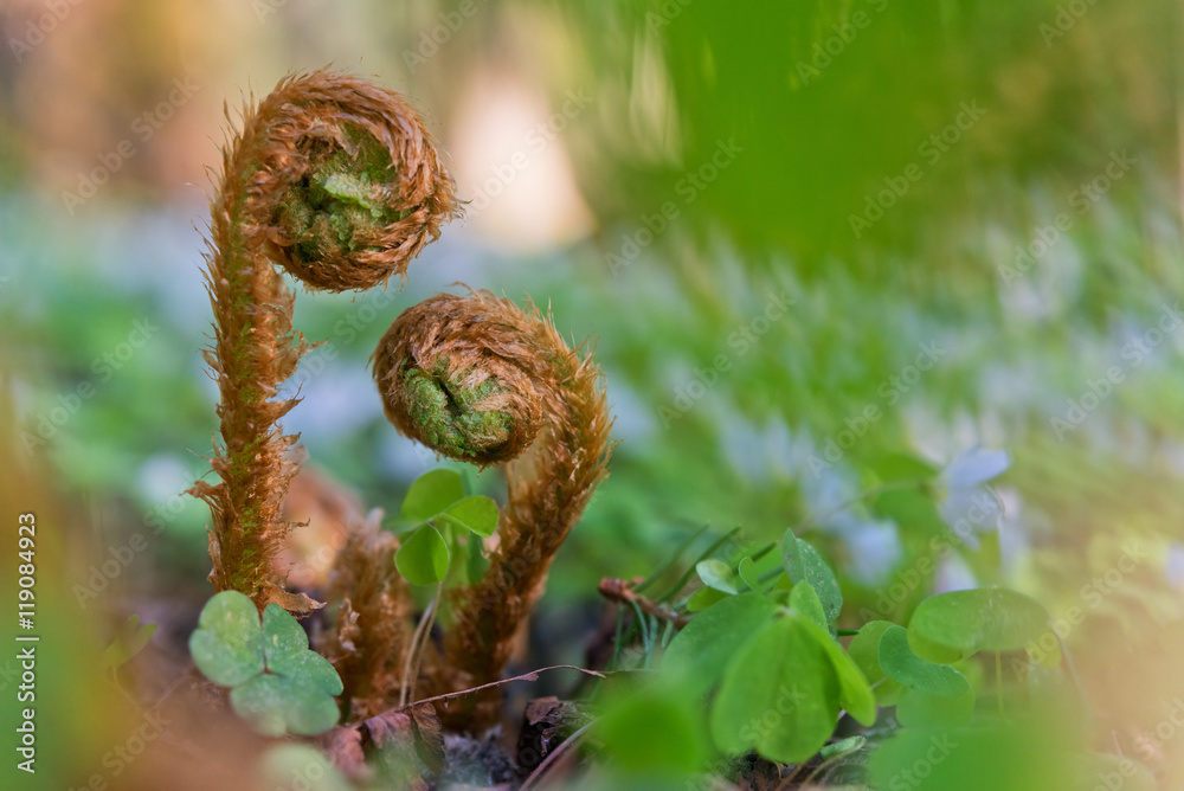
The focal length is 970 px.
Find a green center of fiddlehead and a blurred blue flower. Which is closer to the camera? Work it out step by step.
Green center of fiddlehead: at (340, 200), depth ≈ 16.4 cm
Blurred blue flower: at (971, 493), depth ≈ 25.3 cm
Compare the depths: 16.4 < 25.3
Closer to the camera: green center of fiddlehead
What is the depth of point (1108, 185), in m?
0.37
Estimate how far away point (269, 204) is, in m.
0.16
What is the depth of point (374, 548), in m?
0.21
